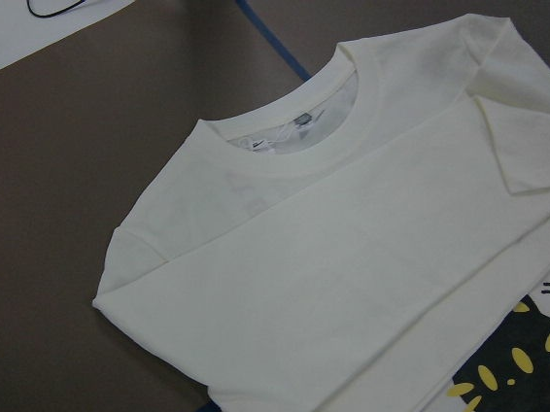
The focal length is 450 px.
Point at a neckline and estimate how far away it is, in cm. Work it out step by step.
Pixel: (353, 57)
Opposite edges: (223, 165), (378, 80)
Span in the image = √((378 - 223)² + (165 - 80)²) = 177 px
Physical span ≈ 17.5 cm
Depth = focal length · physical span / span in the image = 450 · 17.5 / 177 = 44.5 cm
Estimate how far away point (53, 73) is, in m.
0.464
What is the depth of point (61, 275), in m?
0.383
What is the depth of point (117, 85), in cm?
45.5
